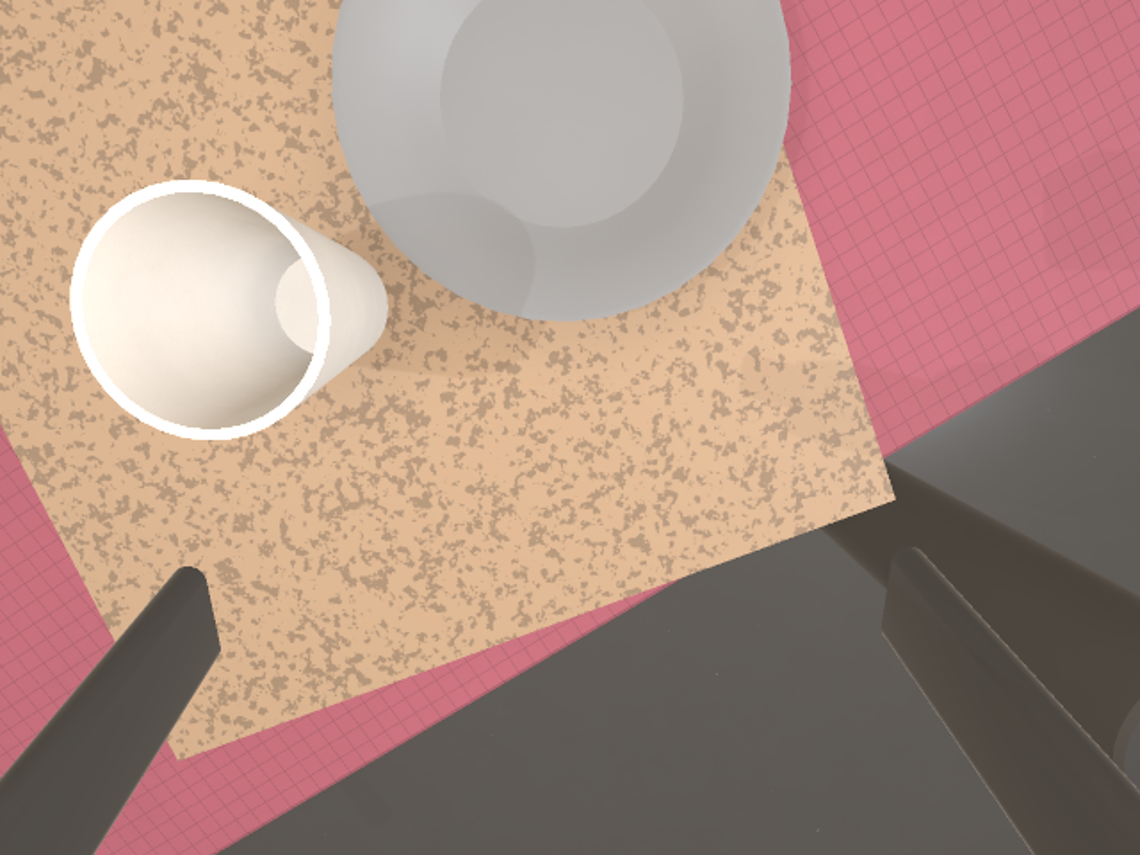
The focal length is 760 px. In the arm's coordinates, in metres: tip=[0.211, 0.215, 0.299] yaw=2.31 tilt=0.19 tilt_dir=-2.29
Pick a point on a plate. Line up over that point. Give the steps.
Plate: at (561, 139)
Where the gripper would land: (559, 391)
Error right in the image ≈ 0.002 m
Error up in the image ≈ 0.099 m
Image right, in the arm's axes = (cos(yaw), sin(yaw)) = (cos(2.31), sin(2.31)) = (-0.674, 0.739)
Image up, in the arm's axes = (-sin(yaw), cos(yaw)) = (-0.739, -0.674)
Move = error right × image right + error up × image up = 0.002 × (-0.674, 0.739) + 0.099 × (-0.739, -0.674) = (-0.075, -0.065) m
New position = tip + move = (0.211, 0.215) + (-0.075, -0.065) = (0.136, 0.150) m
Distance to move = √((-0.075)² + (-0.065)²) = 0.099 m
Already lined up (within 0.02 m)? 0.099 ≥ 0.02, so no
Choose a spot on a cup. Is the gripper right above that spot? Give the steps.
Cup: at (218, 309)
Where the gripper would land: (559, 391)
Error right in the image ≈ -0.117 m
Error up in the image ≈ 0.036 m
Image right, in the arm's axes = (cos(yaw), sin(yaw)) = (cos(2.31), sin(2.31)) = (-0.674, 0.739)
Image up, in the arm's axes = (-sin(yaw), cos(yaw)) = (-0.739, -0.674)
Move = error right × image right + error up × image up = -0.117 × (-0.674, 0.739) + 0.036 × (-0.739, -0.674) = (0.052, -0.111) m
New position = tip + move = (0.211, 0.215) + (0.052, -0.111) = (0.263, 0.104) m
Distance to move = √(0.052² + (-0.111)²) = 0.123 m
Lined up (within 0.02 m)? 0.123 ≥ 0.02, so no
